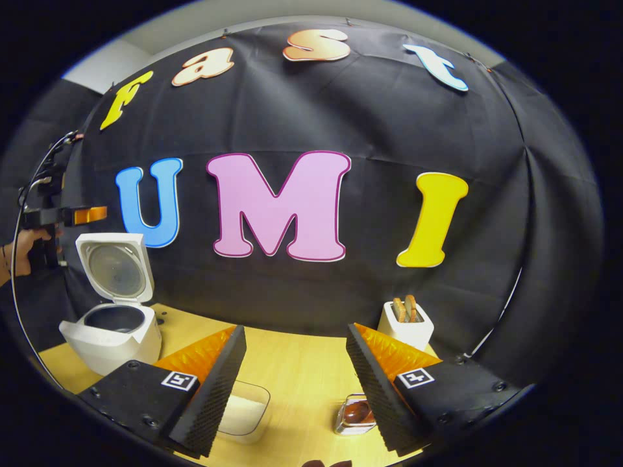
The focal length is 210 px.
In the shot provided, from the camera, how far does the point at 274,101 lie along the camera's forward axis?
1.419 ft

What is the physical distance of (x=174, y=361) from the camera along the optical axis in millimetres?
72

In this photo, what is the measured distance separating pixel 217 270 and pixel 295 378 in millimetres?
421

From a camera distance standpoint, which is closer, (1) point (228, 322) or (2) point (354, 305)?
(2) point (354, 305)

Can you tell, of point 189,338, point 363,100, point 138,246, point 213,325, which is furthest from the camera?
point 213,325

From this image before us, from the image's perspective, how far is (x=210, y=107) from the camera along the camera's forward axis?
1.408 ft

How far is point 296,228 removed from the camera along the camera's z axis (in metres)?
0.509

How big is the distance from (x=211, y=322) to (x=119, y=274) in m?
0.426

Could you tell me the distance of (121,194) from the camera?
1.566 feet

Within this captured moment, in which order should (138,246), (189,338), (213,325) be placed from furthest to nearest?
(213,325) > (189,338) > (138,246)

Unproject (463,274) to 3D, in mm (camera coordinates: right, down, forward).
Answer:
(482, 139, 511)

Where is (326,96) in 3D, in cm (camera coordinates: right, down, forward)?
(5.0, -40.7, 42.8)

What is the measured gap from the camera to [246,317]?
0.644m

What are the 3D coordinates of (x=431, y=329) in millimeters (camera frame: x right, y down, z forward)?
(322, 276, 420)

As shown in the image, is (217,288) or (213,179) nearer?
(213,179)

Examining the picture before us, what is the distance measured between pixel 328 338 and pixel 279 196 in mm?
555

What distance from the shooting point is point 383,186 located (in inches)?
18.82

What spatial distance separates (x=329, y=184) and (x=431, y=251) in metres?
0.357

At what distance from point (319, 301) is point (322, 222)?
0.901 ft

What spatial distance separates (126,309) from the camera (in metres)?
0.376

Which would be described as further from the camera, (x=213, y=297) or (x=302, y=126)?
(x=213, y=297)

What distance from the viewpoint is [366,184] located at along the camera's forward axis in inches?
18.90

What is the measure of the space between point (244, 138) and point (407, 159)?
1.353 feet
